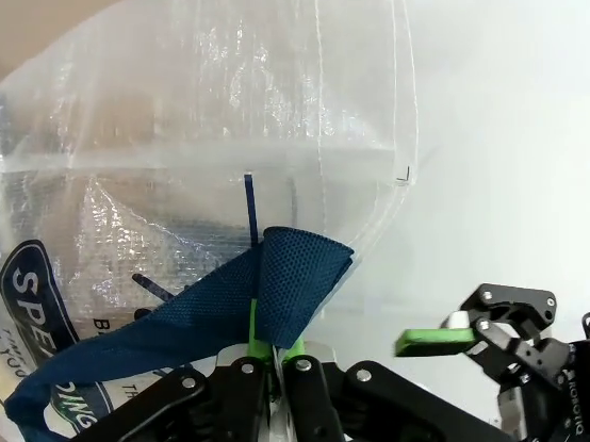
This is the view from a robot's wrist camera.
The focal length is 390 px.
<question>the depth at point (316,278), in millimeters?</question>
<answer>Roughly 120 mm from the viewpoint.</answer>
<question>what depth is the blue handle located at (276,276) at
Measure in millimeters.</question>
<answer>Roughly 118 mm.</answer>
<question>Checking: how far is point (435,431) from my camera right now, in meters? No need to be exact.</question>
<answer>Point (435,431) sits about 0.08 m away.</answer>
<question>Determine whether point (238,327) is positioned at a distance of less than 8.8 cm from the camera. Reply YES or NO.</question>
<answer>NO</answer>
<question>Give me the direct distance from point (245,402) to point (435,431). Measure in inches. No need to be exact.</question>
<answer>About 2 in.</answer>
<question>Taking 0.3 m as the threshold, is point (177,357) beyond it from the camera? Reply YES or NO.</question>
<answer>NO</answer>
